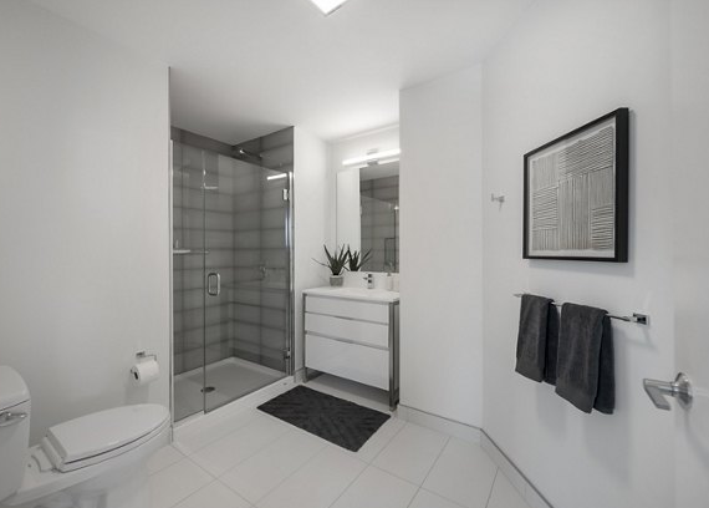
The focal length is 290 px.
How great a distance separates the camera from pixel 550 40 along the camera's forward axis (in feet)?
4.39

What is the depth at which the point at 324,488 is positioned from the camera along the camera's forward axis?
155cm

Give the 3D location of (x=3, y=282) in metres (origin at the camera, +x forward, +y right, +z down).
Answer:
(1.32, -1.60, 0.13)

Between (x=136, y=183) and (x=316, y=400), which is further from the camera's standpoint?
(x=316, y=400)

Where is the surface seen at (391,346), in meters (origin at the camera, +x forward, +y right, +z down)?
(2.28, 0.29, 0.73)

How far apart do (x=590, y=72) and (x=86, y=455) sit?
2467 millimetres

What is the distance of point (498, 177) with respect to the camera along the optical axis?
5.68 ft

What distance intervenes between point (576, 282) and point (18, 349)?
254 centimetres

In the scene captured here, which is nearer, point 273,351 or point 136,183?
point 136,183

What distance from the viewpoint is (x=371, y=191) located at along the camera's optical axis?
9.50 feet

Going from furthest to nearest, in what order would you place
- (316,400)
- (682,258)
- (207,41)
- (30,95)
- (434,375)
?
(316,400), (434,375), (207,41), (30,95), (682,258)

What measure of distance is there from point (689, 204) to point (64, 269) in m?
2.34

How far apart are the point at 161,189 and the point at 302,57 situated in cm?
124

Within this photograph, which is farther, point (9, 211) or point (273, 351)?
point (273, 351)

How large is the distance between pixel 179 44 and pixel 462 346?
2560mm

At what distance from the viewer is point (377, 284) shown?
2877mm

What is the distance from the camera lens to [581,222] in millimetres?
1158

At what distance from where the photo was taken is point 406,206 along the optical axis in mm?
2176

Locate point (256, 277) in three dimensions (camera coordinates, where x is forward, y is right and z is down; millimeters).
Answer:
(2946, -986, 235)

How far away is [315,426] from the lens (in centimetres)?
212

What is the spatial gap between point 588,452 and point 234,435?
2.03 m

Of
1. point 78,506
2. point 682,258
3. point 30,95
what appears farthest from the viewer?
point 30,95

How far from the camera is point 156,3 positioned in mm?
1442
